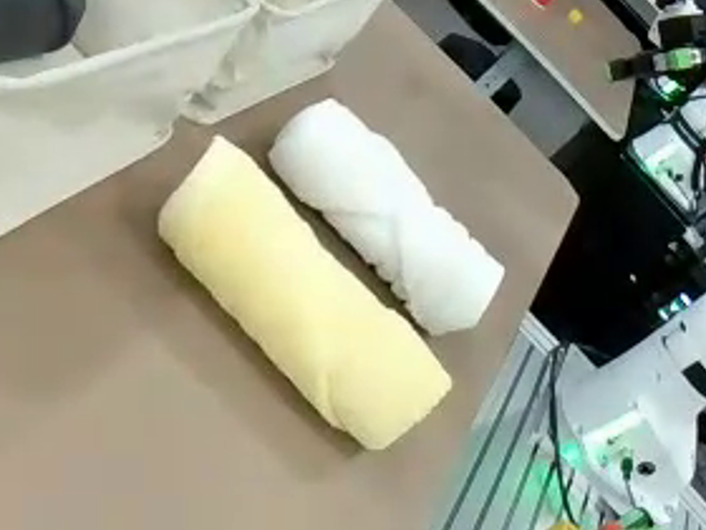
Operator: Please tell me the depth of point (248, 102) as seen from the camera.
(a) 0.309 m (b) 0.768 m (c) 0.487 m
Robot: b
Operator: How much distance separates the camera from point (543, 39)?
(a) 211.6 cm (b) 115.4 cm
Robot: a
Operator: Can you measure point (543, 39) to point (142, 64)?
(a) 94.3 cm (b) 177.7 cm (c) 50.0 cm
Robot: b
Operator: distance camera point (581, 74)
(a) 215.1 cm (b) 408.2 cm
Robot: a
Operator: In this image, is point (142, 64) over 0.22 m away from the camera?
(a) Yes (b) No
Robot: a
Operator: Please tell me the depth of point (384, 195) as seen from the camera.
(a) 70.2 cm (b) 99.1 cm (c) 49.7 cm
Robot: a
